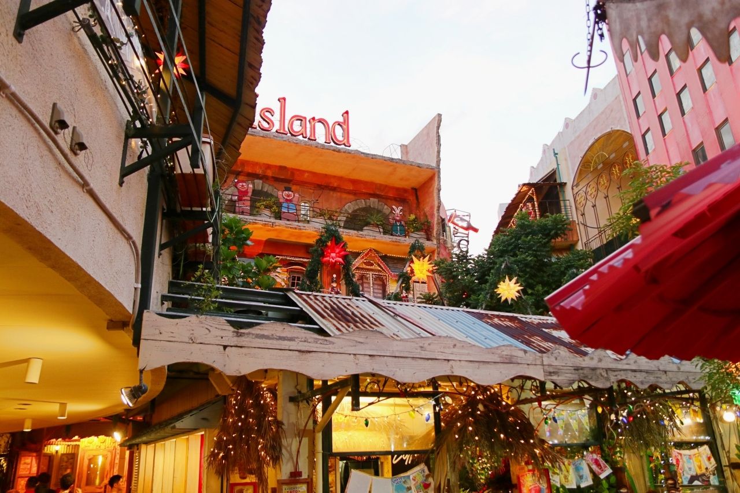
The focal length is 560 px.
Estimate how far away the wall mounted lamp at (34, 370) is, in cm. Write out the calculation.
Opposite edges: (35, 357), (32, 383)
Actual size ≈ 32.8 cm
Size in the image = √((35 - 32)² + (383 - 357)²) = 26 px
Distance from the camera = focal length · actual size / size in the image = 560 · 32.8 / 26 = 706.5 cm
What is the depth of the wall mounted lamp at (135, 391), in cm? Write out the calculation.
Opposite edges: (143, 370), (128, 407)
Actual size ≈ 43.2 cm
Size in the image = √((143 - 128)² + (407 - 370)²) = 40 px
Distance from the camera = focal length · actual size / size in the image = 560 · 43.2 / 40 = 604.8 cm
